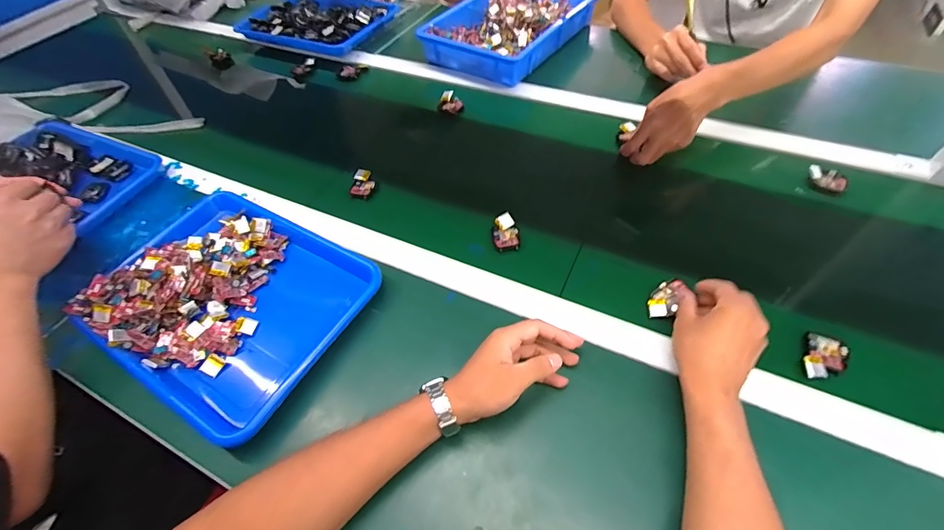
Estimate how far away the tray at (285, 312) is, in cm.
52.7
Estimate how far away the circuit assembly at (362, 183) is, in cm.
66.5
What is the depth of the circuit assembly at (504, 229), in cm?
58.0
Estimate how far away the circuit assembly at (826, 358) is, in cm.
44.8
